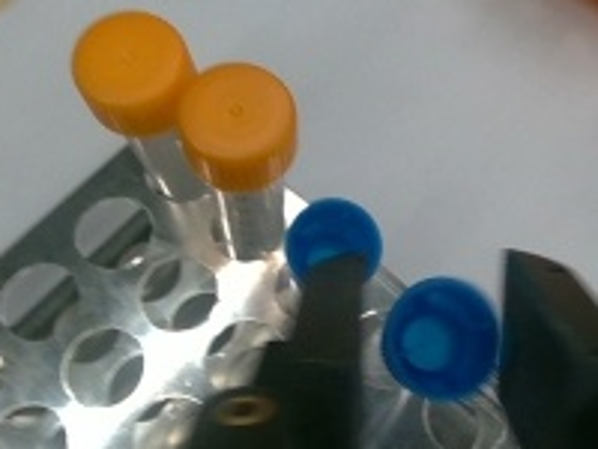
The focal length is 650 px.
metal rack visible = Yes.
range to the blue-capped tube at pixel [438, 339] (centimeters) = 8.2
point [491, 103] camera distance (centimeters) = 25.6
viewer distance to point [25, 414] (centimeters) = 15.2
